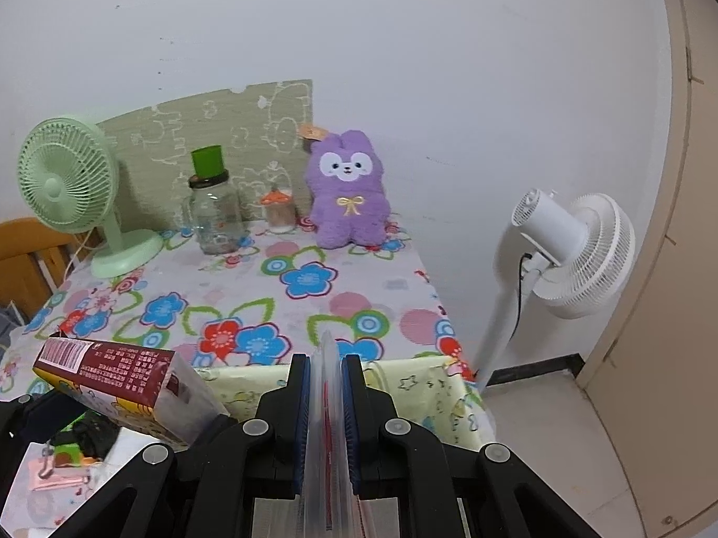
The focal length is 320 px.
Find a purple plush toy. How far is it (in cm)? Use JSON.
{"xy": [351, 209], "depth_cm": 51.4}
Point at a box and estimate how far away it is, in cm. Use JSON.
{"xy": [148, 391], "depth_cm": 7.8}
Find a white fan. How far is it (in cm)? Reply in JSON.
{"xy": [578, 266], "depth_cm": 48.2}
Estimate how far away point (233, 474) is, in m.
0.060
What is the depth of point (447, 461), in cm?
6.8
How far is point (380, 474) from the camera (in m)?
0.065
